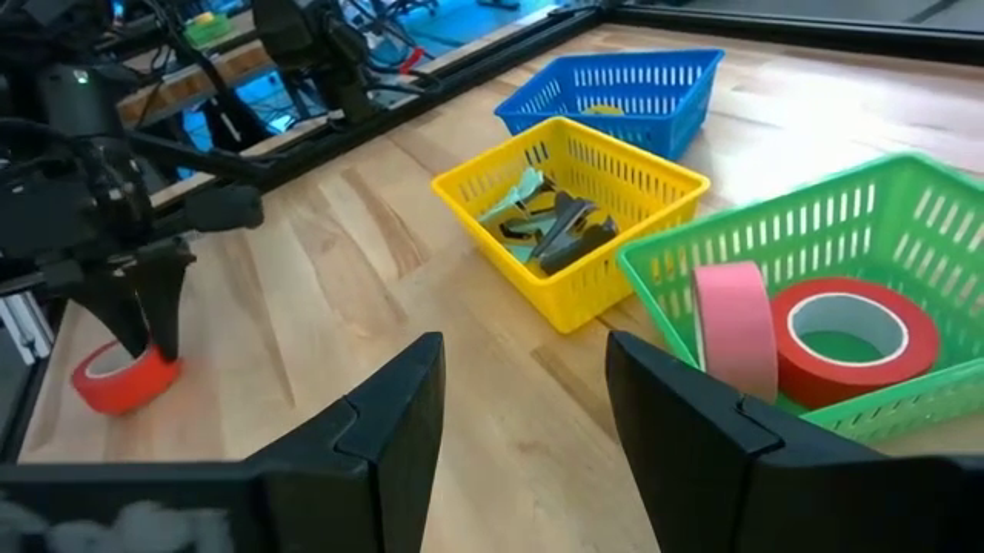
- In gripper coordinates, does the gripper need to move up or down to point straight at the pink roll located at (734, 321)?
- Down
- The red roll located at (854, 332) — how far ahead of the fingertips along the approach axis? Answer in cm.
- 10.8 centimeters
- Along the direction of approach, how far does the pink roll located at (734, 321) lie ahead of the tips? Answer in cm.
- 8.4 centimeters
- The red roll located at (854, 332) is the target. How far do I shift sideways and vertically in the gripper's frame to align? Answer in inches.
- Right by 6.2 inches; down by 2.0 inches
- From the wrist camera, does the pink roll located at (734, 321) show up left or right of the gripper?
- Right
